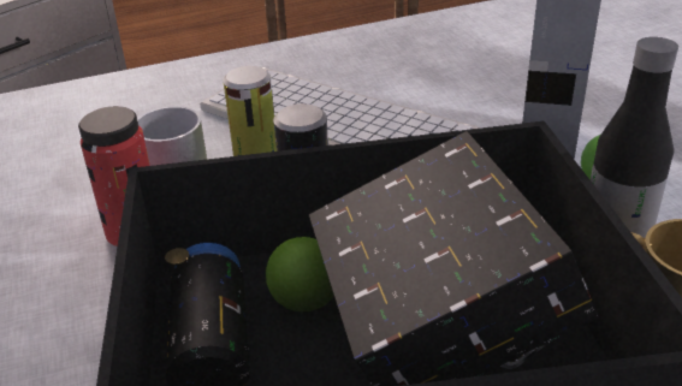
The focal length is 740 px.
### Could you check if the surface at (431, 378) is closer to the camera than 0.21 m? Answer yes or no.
No

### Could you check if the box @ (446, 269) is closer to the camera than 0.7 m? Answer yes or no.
Yes

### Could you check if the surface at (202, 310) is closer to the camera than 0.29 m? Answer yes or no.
No

